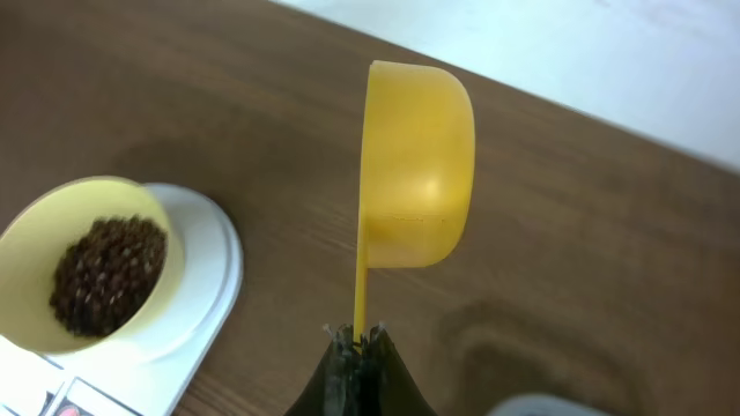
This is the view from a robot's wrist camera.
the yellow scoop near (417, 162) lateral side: right
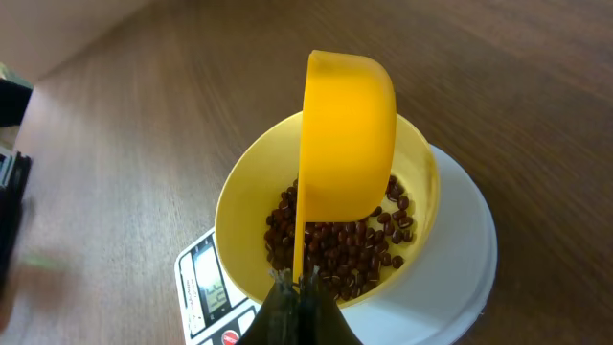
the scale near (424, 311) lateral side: right
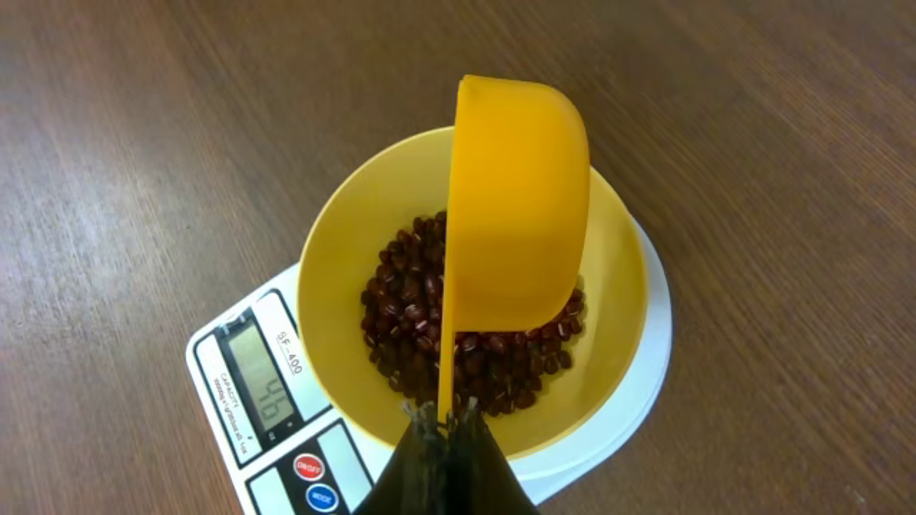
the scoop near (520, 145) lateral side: right
